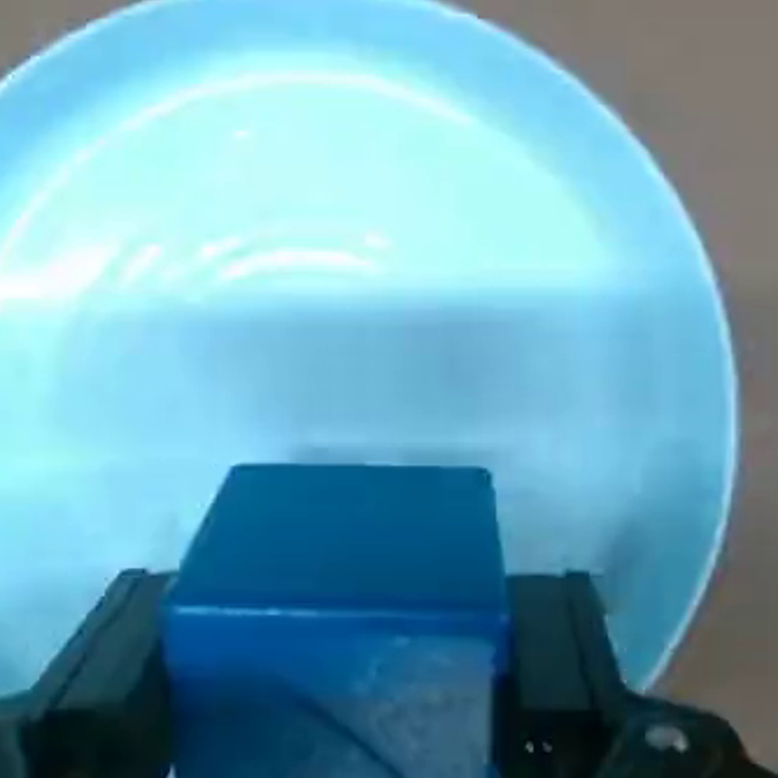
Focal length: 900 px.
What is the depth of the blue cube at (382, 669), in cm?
12.0
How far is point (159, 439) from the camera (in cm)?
19.9
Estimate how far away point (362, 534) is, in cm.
13.9
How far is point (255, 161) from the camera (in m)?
0.201
